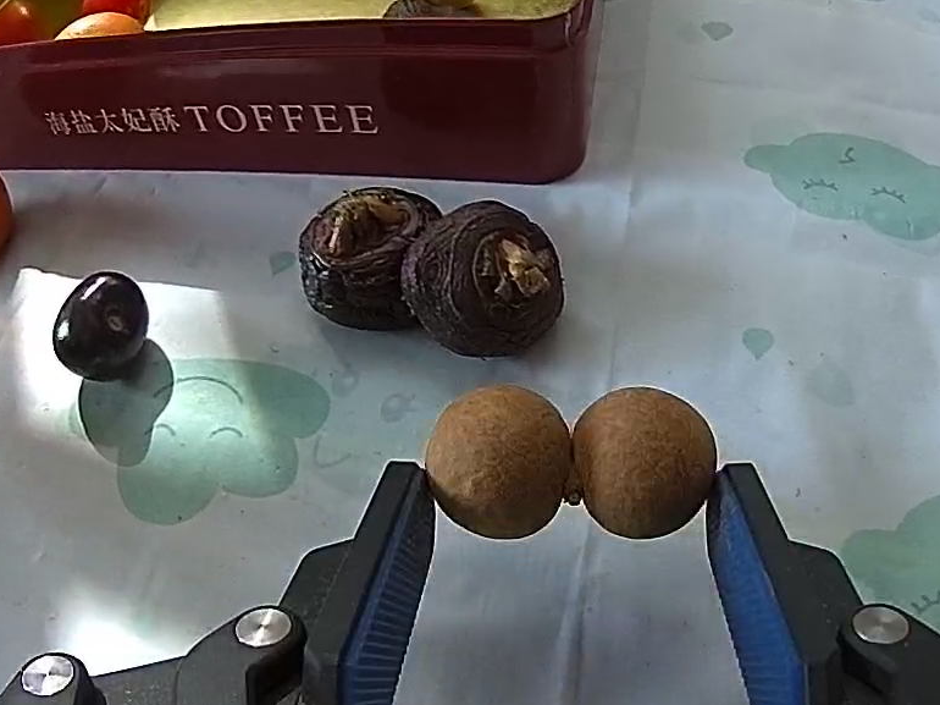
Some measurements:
Question: The brown fruit at pixel 501,445: how wide? In inches, please. Answer in JSON.
Answer: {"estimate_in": 1}

Question: Guess how far the dark wrinkled fruit at pixel 481,280 is from the lens. In inches, please. Answer in JSON.
Answer: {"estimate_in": 6}

Question: Report the depth value at the brown fruit at pixel 501,445. In inches, please. Answer in JSON.
Answer: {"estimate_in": 4}

Question: would the dark wrinkled fruit at pixel 481,280 be more than 2.2 inches across
Answer in JSON.
Answer: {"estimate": false}

